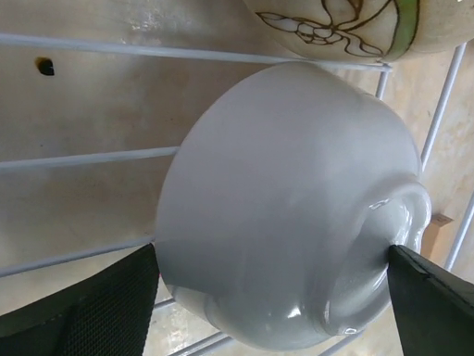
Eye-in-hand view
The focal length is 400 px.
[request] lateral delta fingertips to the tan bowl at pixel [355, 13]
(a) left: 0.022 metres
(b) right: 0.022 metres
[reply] (b)
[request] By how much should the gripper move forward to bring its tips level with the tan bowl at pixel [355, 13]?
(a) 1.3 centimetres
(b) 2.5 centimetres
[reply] (b)
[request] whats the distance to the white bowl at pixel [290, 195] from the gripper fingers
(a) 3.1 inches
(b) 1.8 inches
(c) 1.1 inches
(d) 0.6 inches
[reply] (b)
